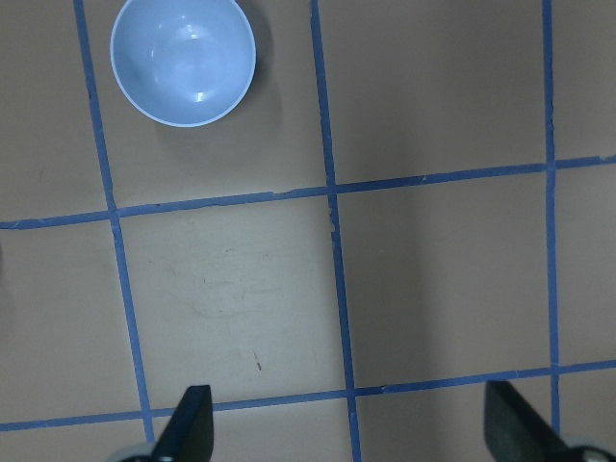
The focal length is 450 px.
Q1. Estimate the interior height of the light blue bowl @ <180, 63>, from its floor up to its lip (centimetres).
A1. 4.8

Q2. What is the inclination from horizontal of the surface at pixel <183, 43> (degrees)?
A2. 10

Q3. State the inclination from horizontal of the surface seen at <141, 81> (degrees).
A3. 62

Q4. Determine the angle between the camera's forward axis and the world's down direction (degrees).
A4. 8

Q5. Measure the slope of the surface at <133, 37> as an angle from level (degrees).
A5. 61

